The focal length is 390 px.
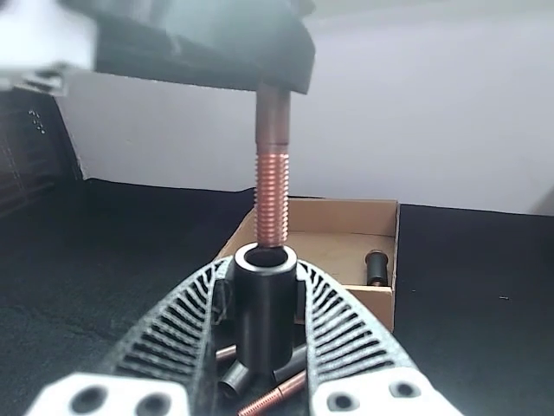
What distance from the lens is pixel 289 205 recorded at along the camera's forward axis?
445 mm

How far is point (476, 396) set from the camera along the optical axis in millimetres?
249

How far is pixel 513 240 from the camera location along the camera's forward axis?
395mm

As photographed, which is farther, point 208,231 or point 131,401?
point 208,231

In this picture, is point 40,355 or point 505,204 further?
point 505,204

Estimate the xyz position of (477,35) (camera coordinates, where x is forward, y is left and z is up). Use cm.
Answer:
(38.7, -20.0, 16.4)

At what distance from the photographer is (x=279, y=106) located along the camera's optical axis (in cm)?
10.8

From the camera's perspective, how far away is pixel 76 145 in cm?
71.1

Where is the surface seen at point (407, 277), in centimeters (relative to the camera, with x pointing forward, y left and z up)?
(36.4, -12.3, -7.0)

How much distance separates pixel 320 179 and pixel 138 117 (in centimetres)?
30.8

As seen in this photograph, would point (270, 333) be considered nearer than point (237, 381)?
Yes

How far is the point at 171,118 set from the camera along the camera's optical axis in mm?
592

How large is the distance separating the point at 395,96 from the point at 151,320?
40.9cm

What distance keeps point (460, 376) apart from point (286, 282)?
0.206m

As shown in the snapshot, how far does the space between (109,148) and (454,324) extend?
59.5 cm

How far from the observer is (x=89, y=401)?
0.073 metres

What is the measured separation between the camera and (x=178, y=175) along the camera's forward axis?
0.635m
